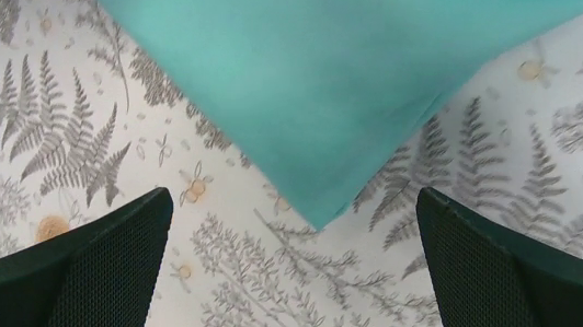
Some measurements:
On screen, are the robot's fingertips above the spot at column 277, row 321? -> Yes.
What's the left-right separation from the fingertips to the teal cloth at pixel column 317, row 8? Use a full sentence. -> Measured sideways from the fingers, the position of the teal cloth is 11 millimetres right.
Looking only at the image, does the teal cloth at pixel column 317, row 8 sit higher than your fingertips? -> Yes.
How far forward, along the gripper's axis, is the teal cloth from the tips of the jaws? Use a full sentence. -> The axial distance from the jaws to the teal cloth is 114 millimetres.
